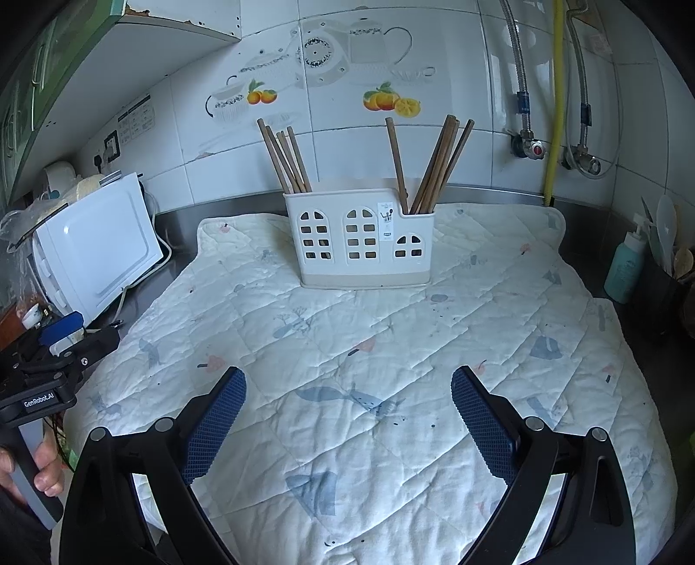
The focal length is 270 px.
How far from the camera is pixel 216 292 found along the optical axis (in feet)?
1.367

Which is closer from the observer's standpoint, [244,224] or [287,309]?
[287,309]

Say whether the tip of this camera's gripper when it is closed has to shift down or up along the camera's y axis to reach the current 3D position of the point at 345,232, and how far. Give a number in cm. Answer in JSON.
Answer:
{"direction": "up", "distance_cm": 11.8}

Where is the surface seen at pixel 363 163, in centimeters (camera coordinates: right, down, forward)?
(3.1, -24.6, 45.4)

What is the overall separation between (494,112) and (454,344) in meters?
0.411

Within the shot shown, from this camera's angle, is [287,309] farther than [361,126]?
No

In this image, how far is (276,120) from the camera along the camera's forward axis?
42.4 centimetres

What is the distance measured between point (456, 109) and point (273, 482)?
22.42 inches

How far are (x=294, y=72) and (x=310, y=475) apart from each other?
0.591m

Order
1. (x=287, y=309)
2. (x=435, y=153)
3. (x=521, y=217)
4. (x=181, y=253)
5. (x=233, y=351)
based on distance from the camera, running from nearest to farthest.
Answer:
(x=435, y=153) → (x=233, y=351) → (x=287, y=309) → (x=521, y=217) → (x=181, y=253)

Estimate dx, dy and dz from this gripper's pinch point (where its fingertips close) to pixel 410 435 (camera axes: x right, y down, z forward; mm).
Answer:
(52, 80, 69)

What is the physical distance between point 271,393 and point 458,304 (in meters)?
0.256

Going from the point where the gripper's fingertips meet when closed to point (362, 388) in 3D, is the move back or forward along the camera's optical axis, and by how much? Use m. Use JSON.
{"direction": "forward", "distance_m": 0.117}

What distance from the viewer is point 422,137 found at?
1.321 feet

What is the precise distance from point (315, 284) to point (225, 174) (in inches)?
13.92

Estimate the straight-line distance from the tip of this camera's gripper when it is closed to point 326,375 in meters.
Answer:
0.144

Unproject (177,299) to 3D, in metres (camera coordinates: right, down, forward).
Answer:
(-0.304, 0.007, 0.412)

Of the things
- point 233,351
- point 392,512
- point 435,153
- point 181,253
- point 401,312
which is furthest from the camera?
point 181,253

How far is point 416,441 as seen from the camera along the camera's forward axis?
0.193 metres

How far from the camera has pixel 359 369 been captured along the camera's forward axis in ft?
0.875

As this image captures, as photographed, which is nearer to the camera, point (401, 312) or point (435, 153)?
point (435, 153)

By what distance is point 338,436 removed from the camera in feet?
0.678

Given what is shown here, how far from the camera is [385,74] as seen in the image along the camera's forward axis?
1.124ft

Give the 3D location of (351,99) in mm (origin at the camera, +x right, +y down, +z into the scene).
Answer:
(8, -350, 383)

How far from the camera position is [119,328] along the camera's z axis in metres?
0.376

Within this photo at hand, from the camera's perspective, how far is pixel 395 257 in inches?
13.99

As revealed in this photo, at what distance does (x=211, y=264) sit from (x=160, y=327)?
20.4 cm
